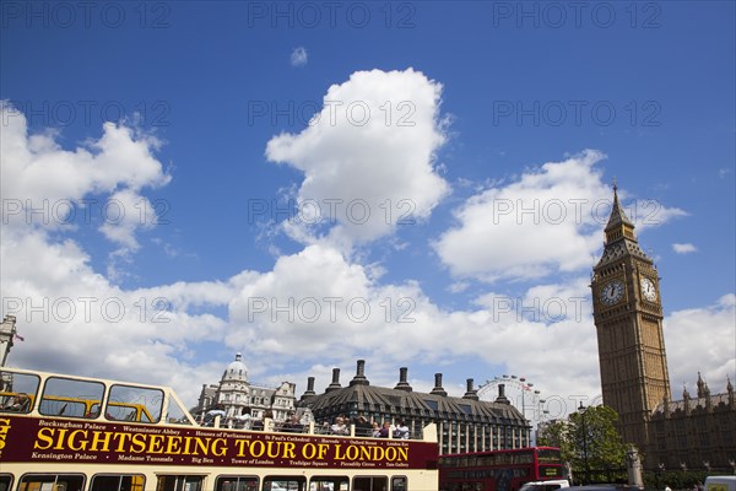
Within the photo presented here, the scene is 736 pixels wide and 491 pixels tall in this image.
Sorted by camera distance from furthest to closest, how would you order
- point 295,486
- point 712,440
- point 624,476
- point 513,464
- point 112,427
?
point 712,440, point 624,476, point 513,464, point 295,486, point 112,427

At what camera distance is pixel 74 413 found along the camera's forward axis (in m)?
12.0

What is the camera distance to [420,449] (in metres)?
16.9

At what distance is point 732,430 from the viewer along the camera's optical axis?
76.8m

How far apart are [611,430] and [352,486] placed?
179ft

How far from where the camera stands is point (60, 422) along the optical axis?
11719 mm

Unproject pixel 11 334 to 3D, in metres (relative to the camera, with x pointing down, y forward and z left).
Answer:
(7.36, 42.00, 29.50)

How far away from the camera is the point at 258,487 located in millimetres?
13969

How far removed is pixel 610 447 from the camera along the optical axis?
56.9m

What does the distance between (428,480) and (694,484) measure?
5209 centimetres

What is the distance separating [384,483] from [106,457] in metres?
8.12

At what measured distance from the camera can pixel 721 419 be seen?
7906cm

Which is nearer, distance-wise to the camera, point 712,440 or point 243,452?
point 243,452

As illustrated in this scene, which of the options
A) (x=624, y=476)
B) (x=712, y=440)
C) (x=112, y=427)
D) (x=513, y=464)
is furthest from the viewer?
(x=712, y=440)

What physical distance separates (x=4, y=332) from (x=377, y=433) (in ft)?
129

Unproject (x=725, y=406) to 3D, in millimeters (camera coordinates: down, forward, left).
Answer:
(25301, 79562, -56085)

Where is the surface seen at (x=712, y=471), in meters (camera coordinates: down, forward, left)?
(32.49, 72.81, -49.39)

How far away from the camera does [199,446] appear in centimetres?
1327

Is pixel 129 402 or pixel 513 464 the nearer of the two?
pixel 129 402

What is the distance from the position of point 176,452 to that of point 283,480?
318 cm

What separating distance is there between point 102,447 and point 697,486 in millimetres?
52043

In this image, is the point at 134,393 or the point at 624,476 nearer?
the point at 134,393

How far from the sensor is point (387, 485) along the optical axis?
15891 millimetres
